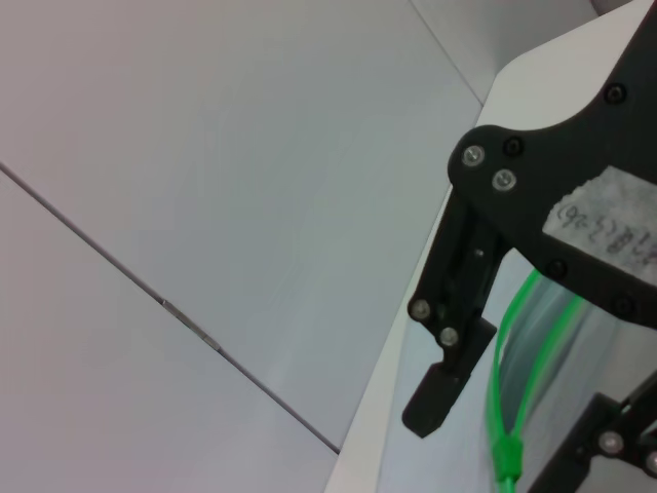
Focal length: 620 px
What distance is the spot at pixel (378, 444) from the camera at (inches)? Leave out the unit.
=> 16.0
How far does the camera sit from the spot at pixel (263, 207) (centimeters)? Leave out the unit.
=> 42.9
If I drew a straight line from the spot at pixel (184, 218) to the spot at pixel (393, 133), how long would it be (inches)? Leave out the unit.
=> 9.1
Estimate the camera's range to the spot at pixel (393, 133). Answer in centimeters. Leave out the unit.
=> 54.4
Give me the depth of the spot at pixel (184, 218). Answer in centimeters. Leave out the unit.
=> 38.6
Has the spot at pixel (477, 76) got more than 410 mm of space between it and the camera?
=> yes
